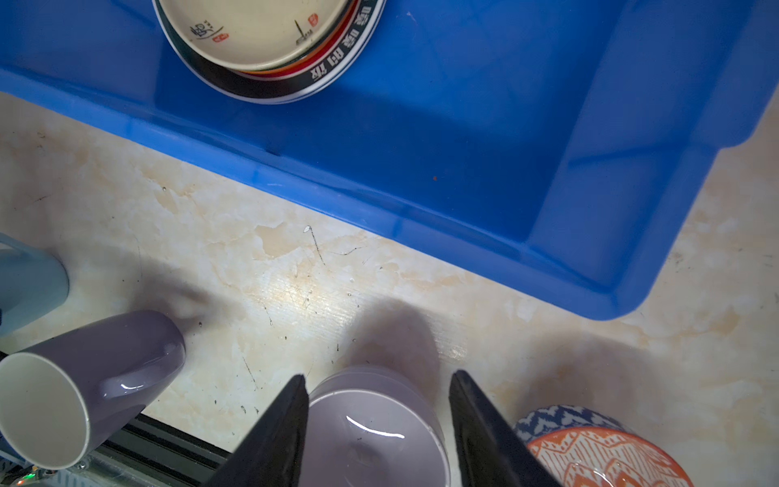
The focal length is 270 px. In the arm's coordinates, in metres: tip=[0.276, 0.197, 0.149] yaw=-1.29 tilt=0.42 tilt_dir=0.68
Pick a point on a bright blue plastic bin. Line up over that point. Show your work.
Bright blue plastic bin: at (517, 134)
Where the gripper would land: (405, 281)
Offset right in the picture ≈ 0.083 m
Offset up in the picture ≈ 0.108 m
Picture right, in the arm's axes = (cos(yaw), sin(yaw)) = (cos(-1.29), sin(-1.29)) = (0.277, -0.961)
Picture up, in the arm's axes = (-sin(yaw), cos(yaw)) = (0.961, 0.277)
Move = offset right × picture right + offset up × picture up = 0.083 × (0.277, -0.961) + 0.108 × (0.961, 0.277) = (0.127, -0.050) m
New position = tip + move = (0.276, 0.197) + (0.127, -0.050) = (0.403, 0.147) m
Length of the move = √(0.127² + (-0.050)²) = 0.136 m
Lined up before the move (within 0.02 m)? 0.136 ≥ 0.02, so no
